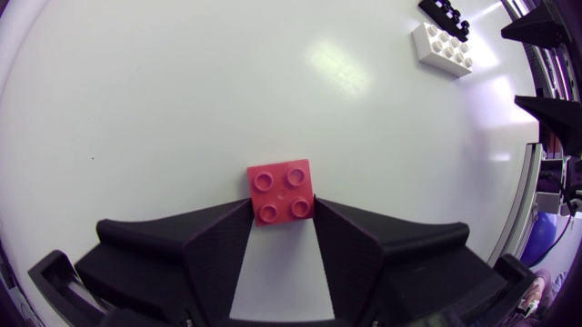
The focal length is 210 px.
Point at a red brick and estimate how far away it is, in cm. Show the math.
Location: (283, 193)
Opposite edges: (250, 197), (312, 188)
Size in pixels = √((312 - 250)² + (197 - 188)²) = 63 px
Physical size ≈ 3.0 cm
Depth = focal length × physical size / size in pixels = 210 × 3.0 / 63 = 10.0 cm
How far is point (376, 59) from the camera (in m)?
0.129
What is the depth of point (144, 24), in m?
0.118
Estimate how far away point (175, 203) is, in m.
0.115
